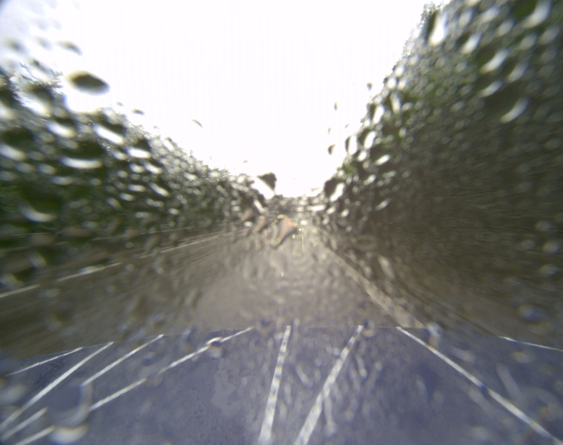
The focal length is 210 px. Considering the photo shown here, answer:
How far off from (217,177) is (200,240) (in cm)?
3568

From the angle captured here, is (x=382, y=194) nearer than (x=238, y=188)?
Yes

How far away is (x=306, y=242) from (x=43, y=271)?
11.2 m

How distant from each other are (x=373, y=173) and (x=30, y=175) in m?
20.5

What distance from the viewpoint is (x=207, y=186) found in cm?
5199

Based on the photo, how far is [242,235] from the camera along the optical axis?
1944cm

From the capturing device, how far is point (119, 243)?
33.1 feet

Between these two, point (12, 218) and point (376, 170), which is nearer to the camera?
point (376, 170)

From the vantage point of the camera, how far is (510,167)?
342 cm

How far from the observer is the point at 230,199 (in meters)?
59.7

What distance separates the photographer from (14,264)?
254 inches

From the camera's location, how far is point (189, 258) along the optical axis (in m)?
9.28

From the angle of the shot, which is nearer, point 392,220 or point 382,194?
point 392,220

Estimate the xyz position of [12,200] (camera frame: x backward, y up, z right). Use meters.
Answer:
(-10.66, 1.07, -12.80)

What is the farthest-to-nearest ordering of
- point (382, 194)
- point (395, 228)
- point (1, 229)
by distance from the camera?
point (1, 229) → point (382, 194) → point (395, 228)

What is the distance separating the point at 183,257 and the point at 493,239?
10.1 metres

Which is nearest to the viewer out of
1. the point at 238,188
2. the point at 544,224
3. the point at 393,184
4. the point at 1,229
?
the point at 544,224

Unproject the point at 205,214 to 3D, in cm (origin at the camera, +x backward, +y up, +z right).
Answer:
(-3801, 144, -1325)

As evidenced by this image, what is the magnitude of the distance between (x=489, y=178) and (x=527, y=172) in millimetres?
696

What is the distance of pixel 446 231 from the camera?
448 cm

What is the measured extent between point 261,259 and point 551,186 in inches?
300

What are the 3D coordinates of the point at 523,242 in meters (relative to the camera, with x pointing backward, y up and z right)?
(-2.96, -0.29, 3.50)

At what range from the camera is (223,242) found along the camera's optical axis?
15097mm
